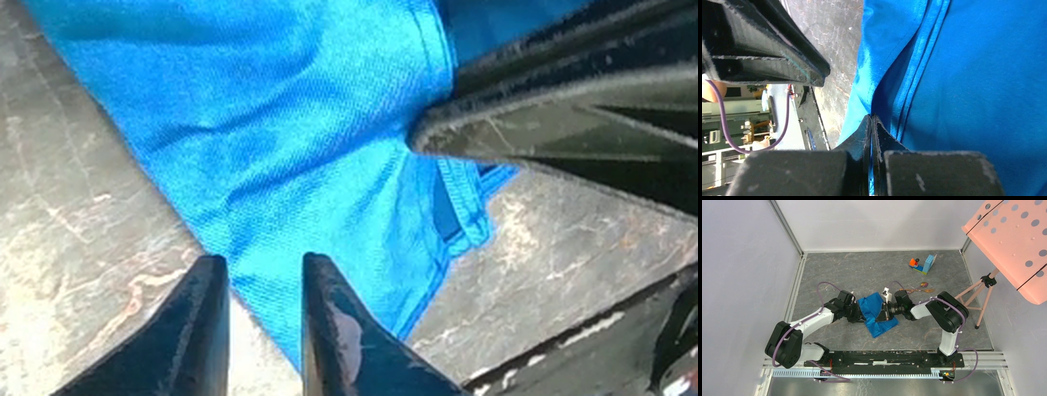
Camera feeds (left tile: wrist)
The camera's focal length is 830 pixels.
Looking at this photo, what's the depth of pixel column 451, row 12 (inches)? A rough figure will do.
about 8 in
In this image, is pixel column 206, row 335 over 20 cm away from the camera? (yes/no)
no
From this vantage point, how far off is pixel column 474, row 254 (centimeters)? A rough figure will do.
about 29 cm
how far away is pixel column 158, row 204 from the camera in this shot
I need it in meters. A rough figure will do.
about 0.18 m
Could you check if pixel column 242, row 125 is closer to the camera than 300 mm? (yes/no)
yes
